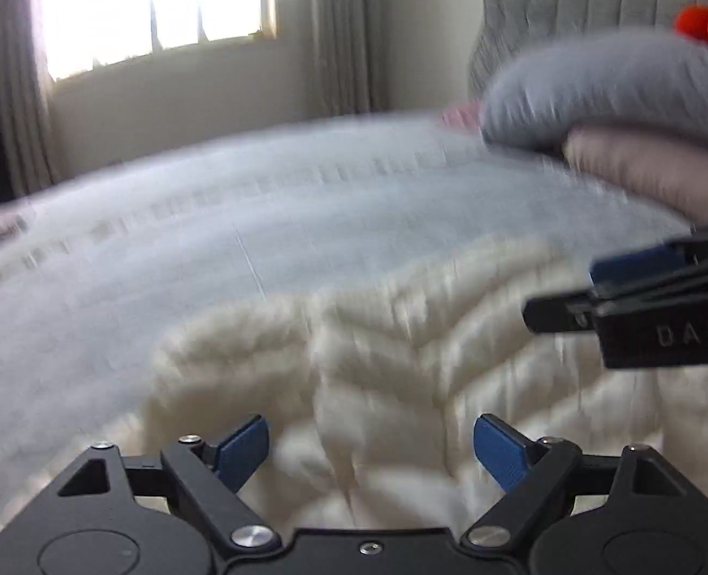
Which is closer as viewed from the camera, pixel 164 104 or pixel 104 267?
pixel 104 267

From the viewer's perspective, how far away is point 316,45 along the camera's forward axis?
6.379 feet

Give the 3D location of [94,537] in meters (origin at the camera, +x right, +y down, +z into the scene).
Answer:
(-0.045, 0.041, 0.048)

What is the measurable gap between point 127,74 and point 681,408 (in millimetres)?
2423

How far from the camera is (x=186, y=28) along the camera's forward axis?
1841mm

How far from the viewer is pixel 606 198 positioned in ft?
1.888

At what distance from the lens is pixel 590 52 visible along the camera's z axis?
2.015 feet

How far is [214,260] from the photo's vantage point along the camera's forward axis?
1.363 feet

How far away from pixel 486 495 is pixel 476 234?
1.133ft

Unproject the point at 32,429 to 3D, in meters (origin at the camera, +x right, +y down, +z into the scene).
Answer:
(-0.232, 0.094, 0.205)

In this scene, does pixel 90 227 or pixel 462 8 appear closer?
pixel 90 227

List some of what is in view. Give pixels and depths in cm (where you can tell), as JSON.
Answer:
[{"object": "pale grey-blue bedspread", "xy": [134, 241], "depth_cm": 49.3}, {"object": "cream quilted jacket", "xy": [378, 350]}]

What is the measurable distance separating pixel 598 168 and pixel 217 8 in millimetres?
2267

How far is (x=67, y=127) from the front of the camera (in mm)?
1631

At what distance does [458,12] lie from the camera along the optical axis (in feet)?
5.214

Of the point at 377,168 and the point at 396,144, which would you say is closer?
the point at 377,168

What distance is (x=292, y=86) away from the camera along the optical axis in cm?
213.0

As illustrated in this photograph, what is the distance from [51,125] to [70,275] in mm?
1888
